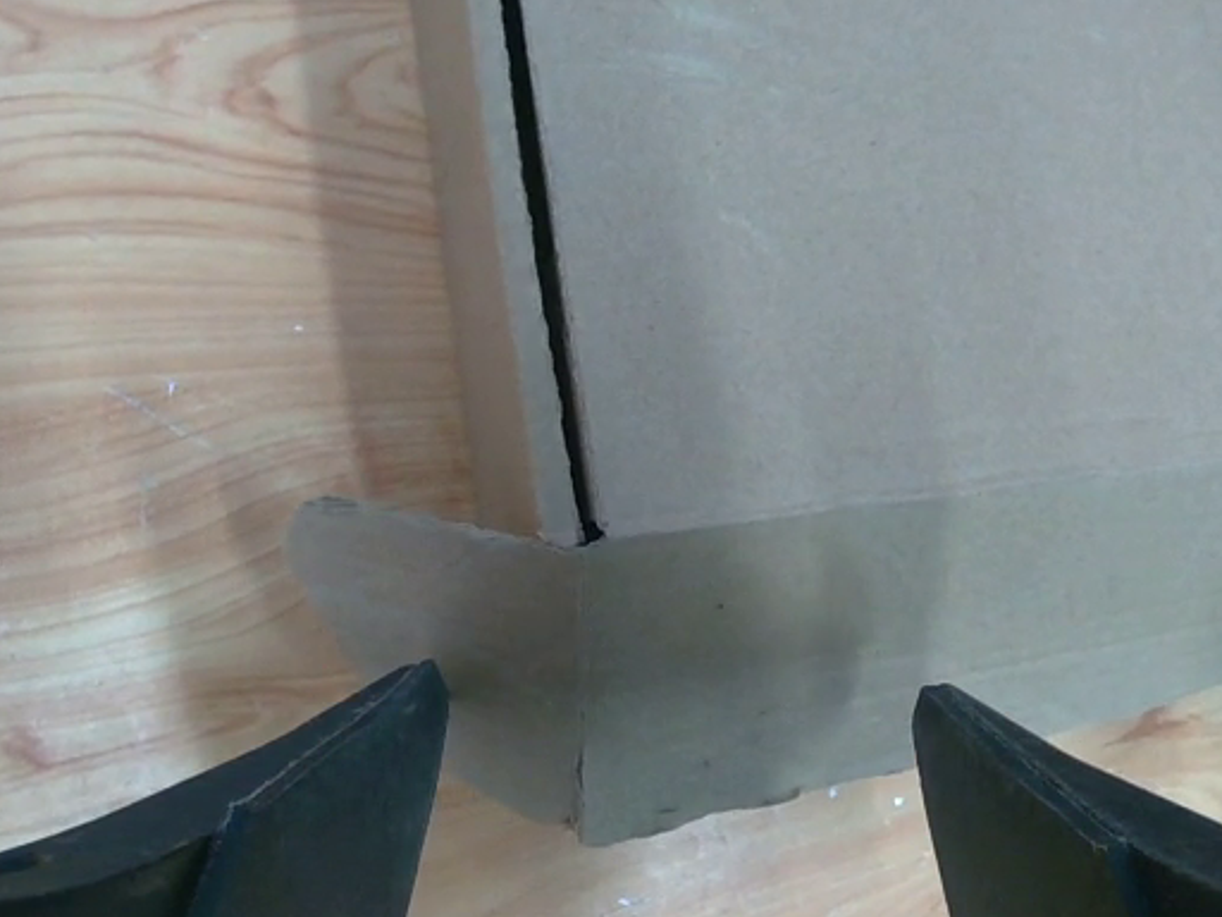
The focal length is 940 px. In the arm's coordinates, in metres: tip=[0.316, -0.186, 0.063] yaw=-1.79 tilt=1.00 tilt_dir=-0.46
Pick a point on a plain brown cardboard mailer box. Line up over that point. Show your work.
Plain brown cardboard mailer box: pixel (982, 335)
Going straight down, the gripper lands at: (675, 692)
Error right in the image ≈ 0.045 m
Error up in the image ≈ 0.059 m
Image right, in the arm's axes = (cos(yaw), sin(yaw)) = (cos(-1.79), sin(-1.79)) = (-0.217, -0.976)
Image up, in the arm's axes = (-sin(yaw), cos(yaw)) = (0.976, -0.217)
Move = error right · image right + error up · image up = 0.045 · (-0.217, -0.976) + 0.059 · (0.976, -0.217) = (0.048, -0.057) m
Target = tip + move = (0.316, -0.186) + (0.048, -0.057) = (0.364, -0.243) m
Length of the move = √(0.048² + (-0.057)²) = 0.075 m
Already lined up (within 0.02 m)? 0.075 ≥ 0.02, so no
